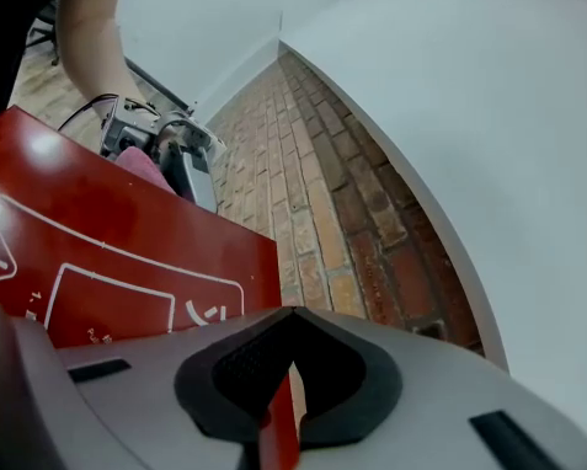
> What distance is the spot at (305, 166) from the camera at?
Around 0.514 m.
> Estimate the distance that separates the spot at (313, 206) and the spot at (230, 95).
Around 2.210 m.
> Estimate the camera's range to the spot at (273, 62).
Around 1.478 m.
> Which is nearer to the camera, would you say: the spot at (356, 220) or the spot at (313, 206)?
The spot at (356, 220).
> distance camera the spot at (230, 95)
Around 1.780 m.
